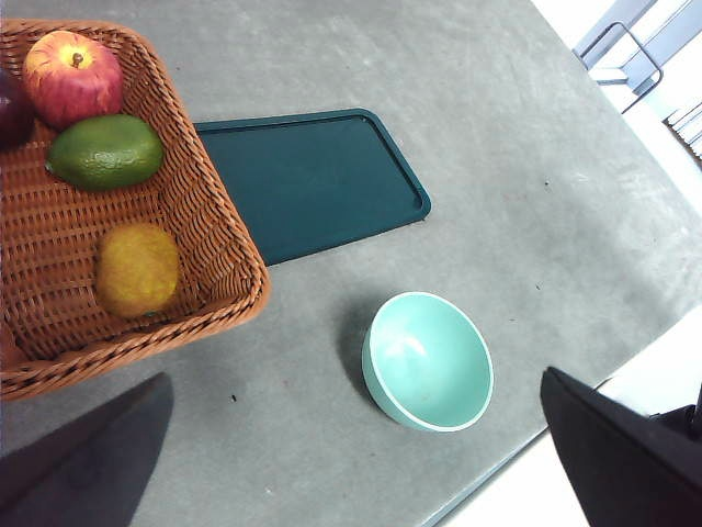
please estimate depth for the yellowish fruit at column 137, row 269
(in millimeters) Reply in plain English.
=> The estimated depth of the yellowish fruit at column 137, row 269 from the camera is 339 millimeters.
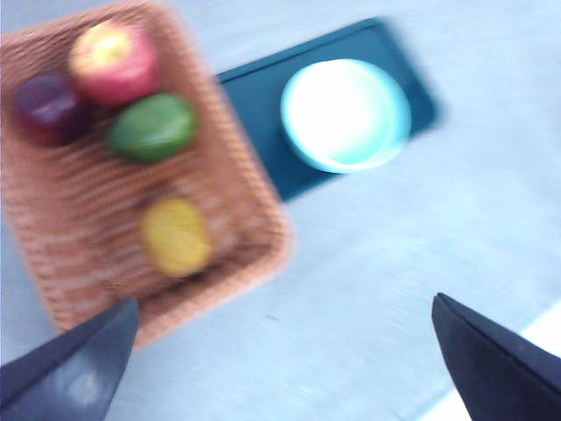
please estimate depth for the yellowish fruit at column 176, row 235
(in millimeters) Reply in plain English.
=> The estimated depth of the yellowish fruit at column 176, row 235 from the camera is 339 millimeters.
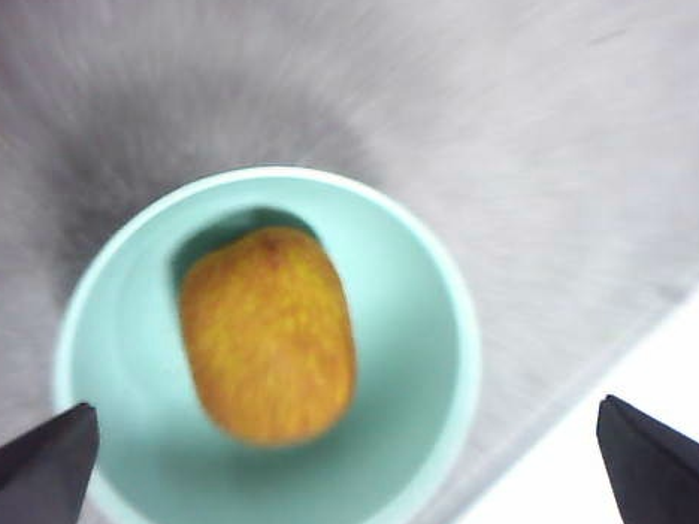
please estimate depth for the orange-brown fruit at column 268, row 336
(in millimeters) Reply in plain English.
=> The estimated depth of the orange-brown fruit at column 268, row 336 from the camera is 204 millimeters.
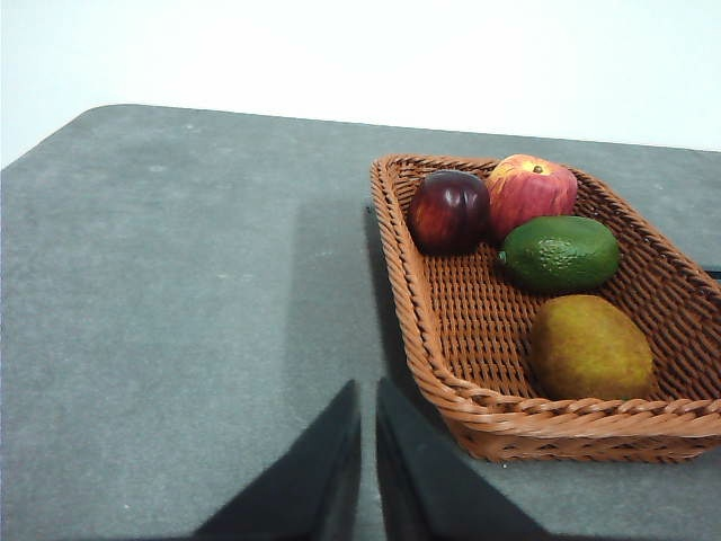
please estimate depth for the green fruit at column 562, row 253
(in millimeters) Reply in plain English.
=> The estimated depth of the green fruit at column 562, row 253 from the camera is 339 millimeters.
